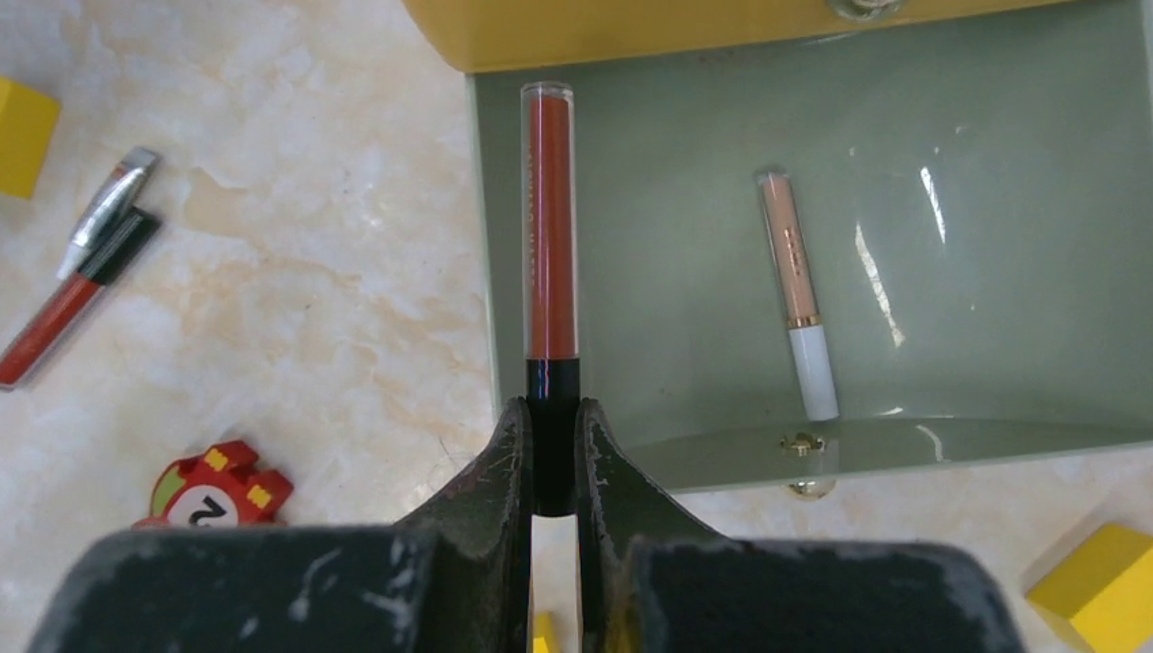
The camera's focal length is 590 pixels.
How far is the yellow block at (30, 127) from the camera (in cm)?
27.6
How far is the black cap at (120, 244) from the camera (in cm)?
27.1
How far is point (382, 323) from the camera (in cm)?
27.2
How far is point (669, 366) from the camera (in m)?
0.26
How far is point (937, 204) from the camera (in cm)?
24.2
